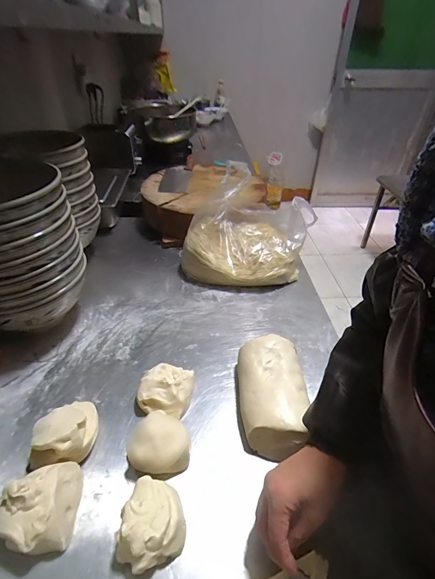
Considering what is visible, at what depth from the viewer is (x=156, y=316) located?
0.724 meters

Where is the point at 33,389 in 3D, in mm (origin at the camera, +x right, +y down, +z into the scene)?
(-330, 179, 571)

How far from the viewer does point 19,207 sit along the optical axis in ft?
1.547

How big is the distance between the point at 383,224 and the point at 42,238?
2358 mm

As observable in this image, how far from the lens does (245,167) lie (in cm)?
83.5

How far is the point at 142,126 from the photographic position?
143.2 cm

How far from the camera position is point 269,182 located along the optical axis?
9.191ft

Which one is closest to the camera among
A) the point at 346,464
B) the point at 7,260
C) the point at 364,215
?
the point at 346,464

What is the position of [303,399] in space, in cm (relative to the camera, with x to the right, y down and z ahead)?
(13.6, 17.5, 50.7)

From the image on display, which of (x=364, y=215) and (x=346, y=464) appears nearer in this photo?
(x=346, y=464)

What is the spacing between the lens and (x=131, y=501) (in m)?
0.403

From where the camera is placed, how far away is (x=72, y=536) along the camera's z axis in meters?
0.407

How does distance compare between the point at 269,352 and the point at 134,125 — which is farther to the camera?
the point at 134,125

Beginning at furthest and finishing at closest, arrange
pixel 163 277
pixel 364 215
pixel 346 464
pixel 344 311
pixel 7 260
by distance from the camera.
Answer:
1. pixel 364 215
2. pixel 344 311
3. pixel 163 277
4. pixel 7 260
5. pixel 346 464

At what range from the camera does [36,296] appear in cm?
55.8

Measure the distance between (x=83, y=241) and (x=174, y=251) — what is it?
0.252 meters

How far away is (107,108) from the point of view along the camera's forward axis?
190.2 centimetres

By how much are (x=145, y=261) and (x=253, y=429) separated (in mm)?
578

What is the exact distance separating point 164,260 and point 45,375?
43.7cm

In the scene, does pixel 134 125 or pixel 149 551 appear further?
pixel 134 125

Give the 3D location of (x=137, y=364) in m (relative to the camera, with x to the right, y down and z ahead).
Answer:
(-0.154, 0.146, 0.619)

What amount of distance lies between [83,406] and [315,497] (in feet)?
1.180

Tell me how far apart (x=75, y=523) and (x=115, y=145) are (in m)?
1.355
